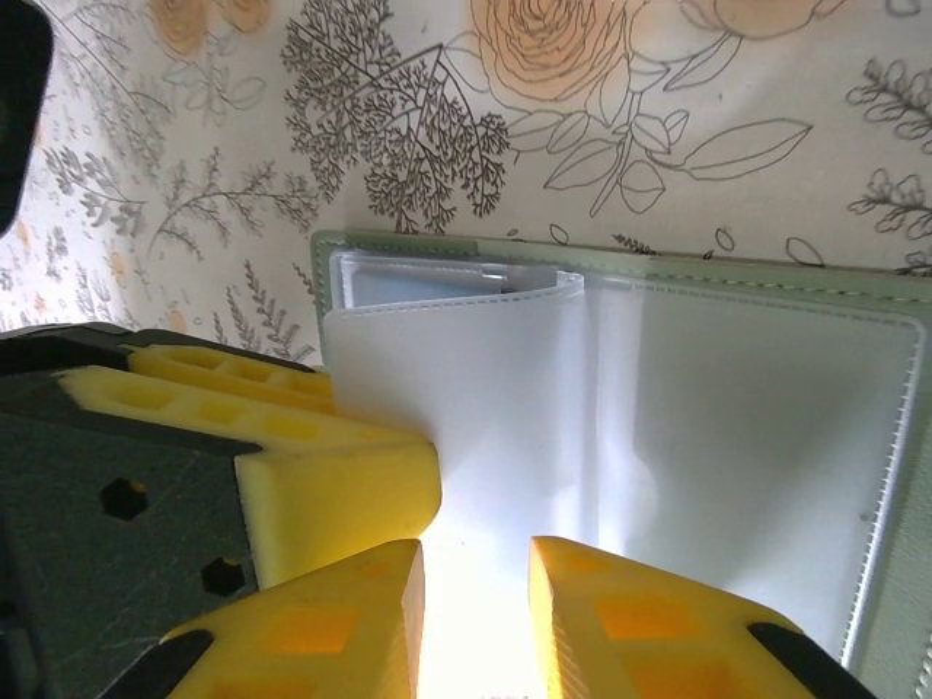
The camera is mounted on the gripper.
[INFO] Up/down to aim the jaws at the card holder at pixel 707,436 (camera frame): up
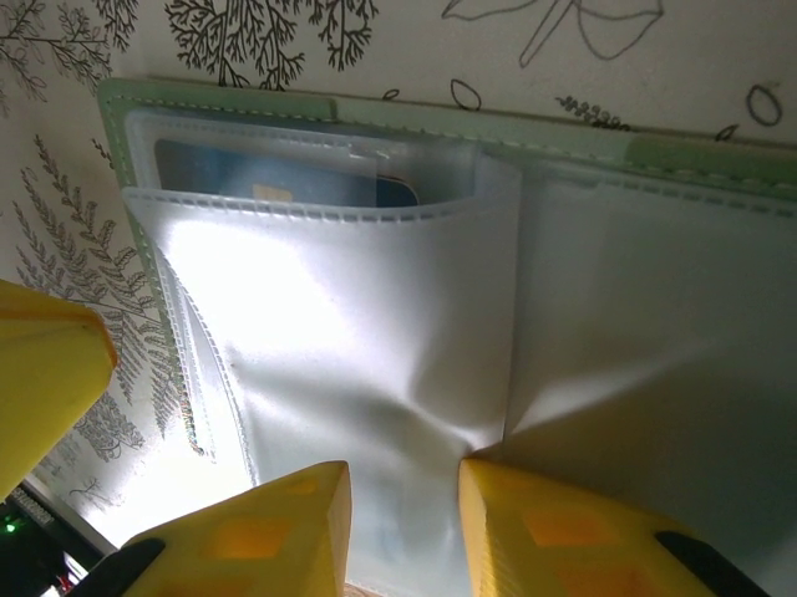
[INFO] Up/down to aim the jaws at the blue credit card at pixel 192,168 (camera frame): up
